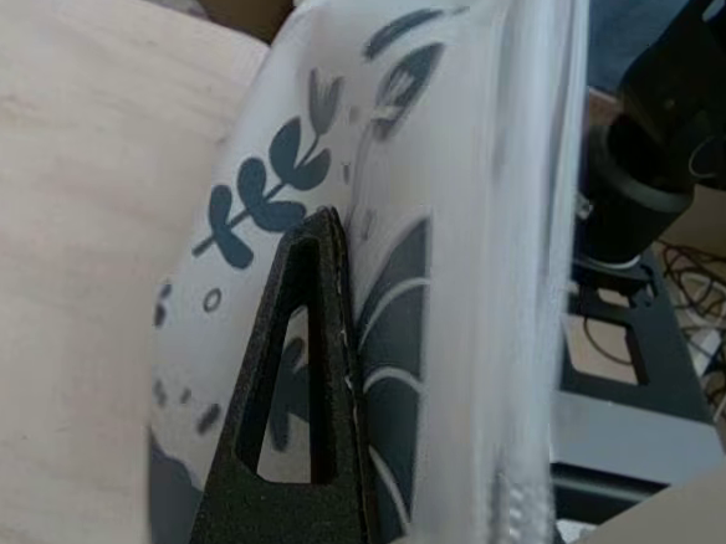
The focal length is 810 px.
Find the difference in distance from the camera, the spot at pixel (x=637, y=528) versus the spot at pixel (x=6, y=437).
The spot at pixel (x=637, y=528) is 7.1 inches farther back.

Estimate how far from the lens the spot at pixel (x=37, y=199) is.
Roughly 9.4 inches.

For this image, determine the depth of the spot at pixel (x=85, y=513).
I'd estimate 7.4 inches.

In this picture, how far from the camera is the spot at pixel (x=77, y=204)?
The depth is 9.6 inches.

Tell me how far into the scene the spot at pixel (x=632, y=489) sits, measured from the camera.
That's 19.0 inches.

